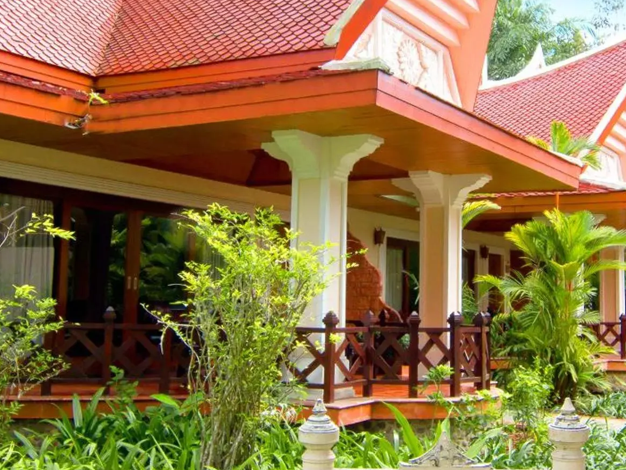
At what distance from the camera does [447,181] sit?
11791mm

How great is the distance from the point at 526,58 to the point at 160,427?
3361 centimetres

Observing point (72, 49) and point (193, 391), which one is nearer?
point (193, 391)

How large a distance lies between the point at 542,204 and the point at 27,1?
928 centimetres

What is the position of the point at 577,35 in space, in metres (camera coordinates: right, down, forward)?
(11.65, -8.77, 40.79)

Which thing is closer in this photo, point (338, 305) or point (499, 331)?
point (338, 305)

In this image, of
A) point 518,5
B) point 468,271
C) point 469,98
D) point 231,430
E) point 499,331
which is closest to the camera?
point 231,430

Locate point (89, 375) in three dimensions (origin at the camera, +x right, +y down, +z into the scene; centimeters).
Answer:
(-217, 137, 957)

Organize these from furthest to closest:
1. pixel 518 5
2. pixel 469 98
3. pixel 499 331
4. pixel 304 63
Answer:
pixel 518 5 > pixel 499 331 > pixel 469 98 > pixel 304 63

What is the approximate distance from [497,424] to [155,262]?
5084mm

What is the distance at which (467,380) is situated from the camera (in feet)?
34.1

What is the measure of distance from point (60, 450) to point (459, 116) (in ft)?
15.5

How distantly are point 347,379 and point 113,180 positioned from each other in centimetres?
382

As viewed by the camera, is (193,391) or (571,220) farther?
(571,220)

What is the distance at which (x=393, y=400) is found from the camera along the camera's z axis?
9229mm

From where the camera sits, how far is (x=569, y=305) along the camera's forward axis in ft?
44.4

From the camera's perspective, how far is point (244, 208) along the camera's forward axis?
13.1 meters

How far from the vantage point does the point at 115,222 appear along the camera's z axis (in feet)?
37.3

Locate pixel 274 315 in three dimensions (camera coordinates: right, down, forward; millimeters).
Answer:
(-271, 579, 6983)

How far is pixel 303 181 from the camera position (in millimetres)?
9287

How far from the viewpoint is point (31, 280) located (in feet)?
34.6

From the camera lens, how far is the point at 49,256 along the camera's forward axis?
1067 cm

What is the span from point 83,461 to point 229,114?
316cm
